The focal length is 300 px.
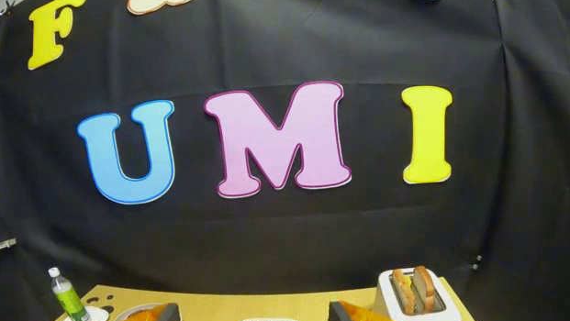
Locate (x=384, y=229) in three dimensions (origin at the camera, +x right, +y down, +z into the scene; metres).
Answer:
(0.292, 0.223, 0.822)

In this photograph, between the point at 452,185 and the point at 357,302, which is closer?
the point at 357,302

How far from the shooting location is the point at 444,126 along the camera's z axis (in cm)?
80.3

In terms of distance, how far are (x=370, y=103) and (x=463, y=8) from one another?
59.4cm

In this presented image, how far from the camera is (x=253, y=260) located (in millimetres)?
826

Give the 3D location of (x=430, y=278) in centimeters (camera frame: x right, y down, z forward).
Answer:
(26.5, 22.9, 45.3)

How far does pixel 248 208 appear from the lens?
2.675ft

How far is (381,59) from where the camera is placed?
0.79 metres

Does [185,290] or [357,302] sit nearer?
[357,302]

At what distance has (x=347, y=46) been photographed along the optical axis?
2.589 feet

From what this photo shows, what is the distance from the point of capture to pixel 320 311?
671 millimetres

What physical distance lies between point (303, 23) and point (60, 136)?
87.1 centimetres

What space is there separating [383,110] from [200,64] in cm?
52.6

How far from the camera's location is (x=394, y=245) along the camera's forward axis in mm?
827

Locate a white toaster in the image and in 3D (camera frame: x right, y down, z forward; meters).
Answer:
(418, 303), at (0.242, 0.276, 0.435)

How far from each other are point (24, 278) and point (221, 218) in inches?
35.88

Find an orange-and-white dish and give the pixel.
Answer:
(133, 311)

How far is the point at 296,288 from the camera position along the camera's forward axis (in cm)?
83.1
